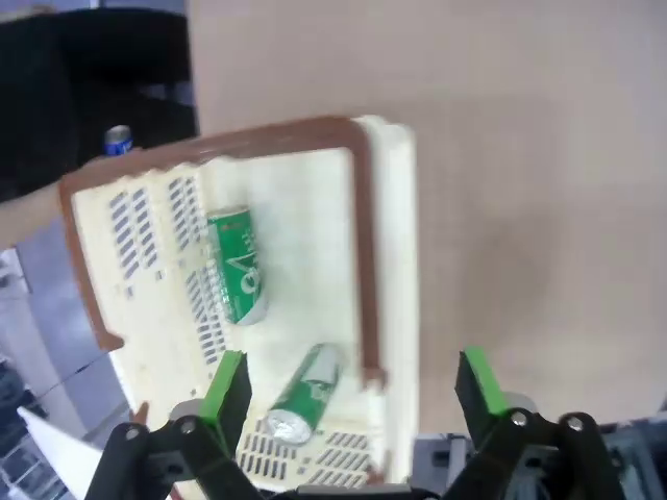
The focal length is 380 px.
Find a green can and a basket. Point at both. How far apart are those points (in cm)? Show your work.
Green can: pixel (230, 226), depth ≈ 38.3 cm
Basket: pixel (329, 181), depth ≈ 38.7 cm
Offset across the image ≈ 11.3 cm
Depth offset = 38.7 - 38.3 = 0.4 cm
Total distance = √(offset across the image² + depth offset²) = √(11.3² + 0.4²) = 11.3 cm
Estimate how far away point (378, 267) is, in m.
0.18
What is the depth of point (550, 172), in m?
0.32
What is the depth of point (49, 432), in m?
0.94
